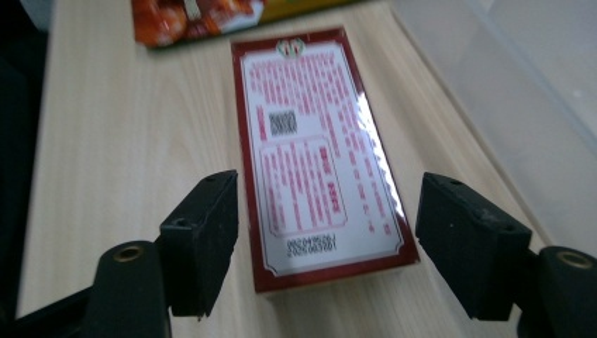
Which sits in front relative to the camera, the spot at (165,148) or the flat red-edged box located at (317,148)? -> The flat red-edged box located at (317,148).
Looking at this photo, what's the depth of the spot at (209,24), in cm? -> 18.3 centimetres.
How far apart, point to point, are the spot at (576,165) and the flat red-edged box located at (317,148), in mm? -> 89 millimetres.
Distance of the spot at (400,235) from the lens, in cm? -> 9.7 centimetres.
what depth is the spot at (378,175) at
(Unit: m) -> 0.119 metres.
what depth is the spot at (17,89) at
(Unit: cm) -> 22.7 centimetres.
